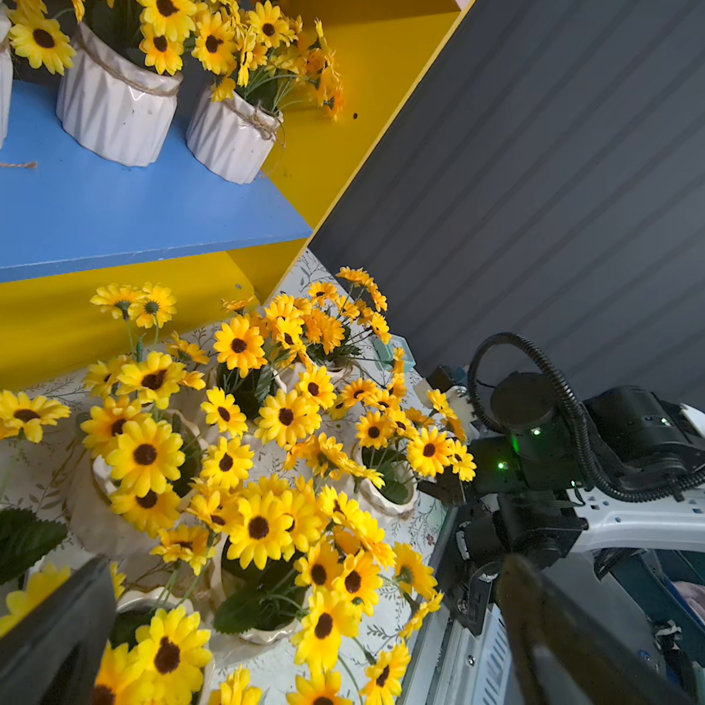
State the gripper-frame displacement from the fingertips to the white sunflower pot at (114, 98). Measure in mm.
left: 156 mm / up: 115 mm / forward: 315 mm
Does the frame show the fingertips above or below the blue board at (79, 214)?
below
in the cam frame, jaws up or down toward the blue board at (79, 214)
up
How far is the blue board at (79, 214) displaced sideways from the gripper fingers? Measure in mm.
left: 170 mm
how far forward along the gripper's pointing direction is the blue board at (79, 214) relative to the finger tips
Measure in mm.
around 248 mm
